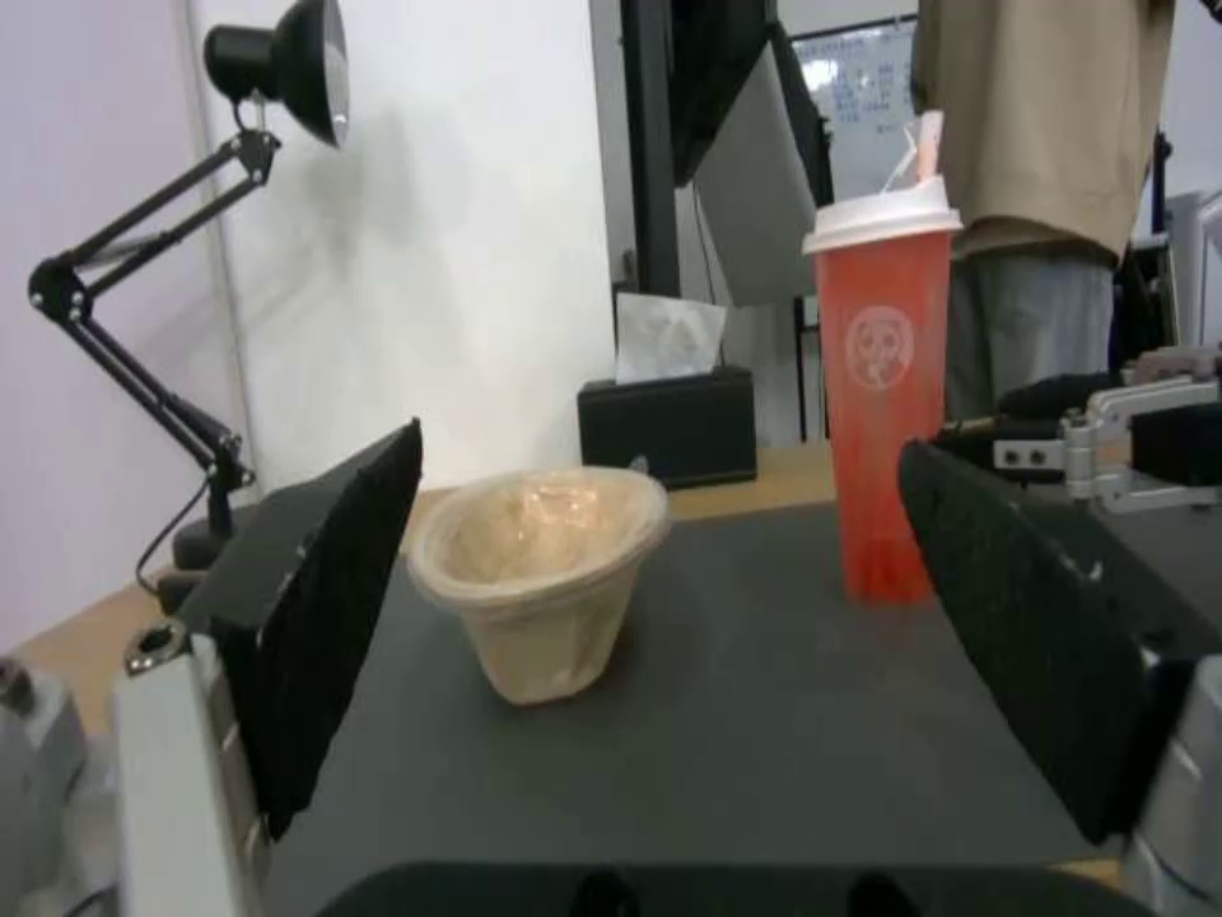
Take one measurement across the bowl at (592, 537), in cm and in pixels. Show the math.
True size ~ 14.8 cm
Edges: (464, 632), (662, 486)
Apparent size = sqrt((662 - 464)**2 + (632 - 486)**2) = 246 px
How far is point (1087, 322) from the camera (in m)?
1.09
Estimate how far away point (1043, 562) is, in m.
0.09
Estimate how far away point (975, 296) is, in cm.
122.4
